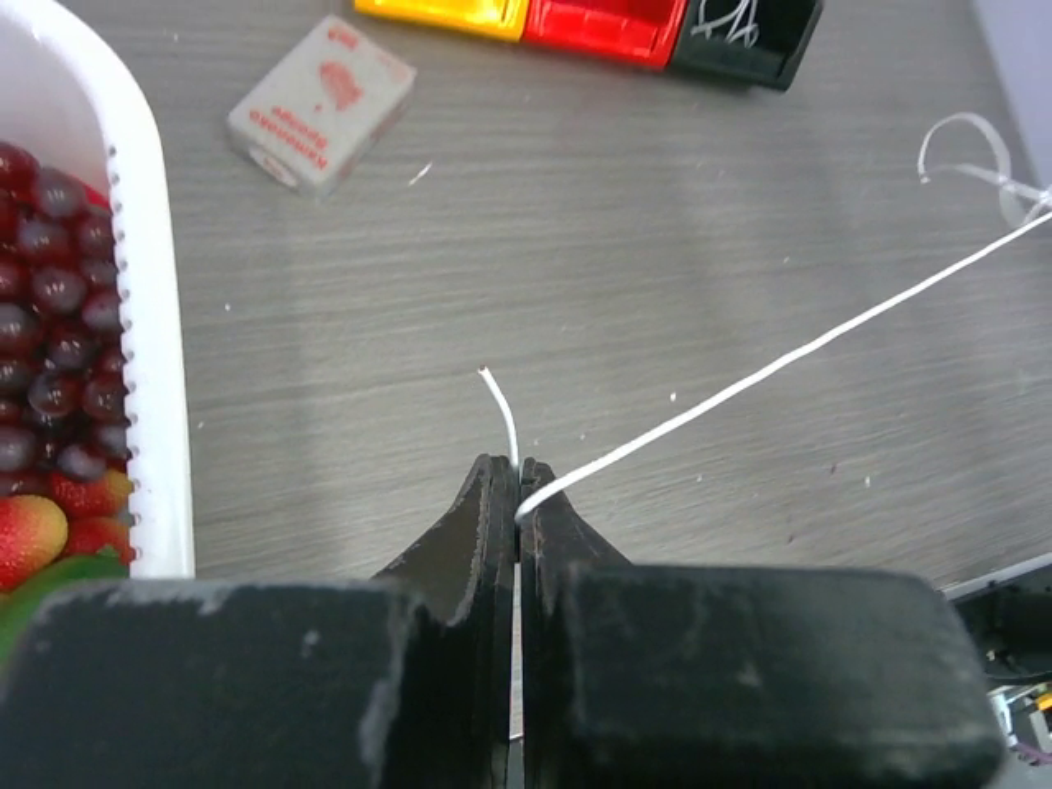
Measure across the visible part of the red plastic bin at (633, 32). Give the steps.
Real size ≈ 12.2 cm
Edge pixels: (523, 34), (678, 34)
Size in pixels = 678 − 523 = 155 px
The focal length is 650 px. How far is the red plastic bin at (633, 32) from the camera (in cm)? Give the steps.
Depth = focal length × real size ÷ size in pixels = 650 × 12.2 ÷ 155 = 51.2 cm
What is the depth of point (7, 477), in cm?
27.8
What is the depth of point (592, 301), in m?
0.471
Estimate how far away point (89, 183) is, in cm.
30.0
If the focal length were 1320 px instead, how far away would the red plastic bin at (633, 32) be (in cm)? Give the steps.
Depth = focal length × real size ÷ size in pixels = 1320 × 12.2 ÷ 155 = 103.9 cm
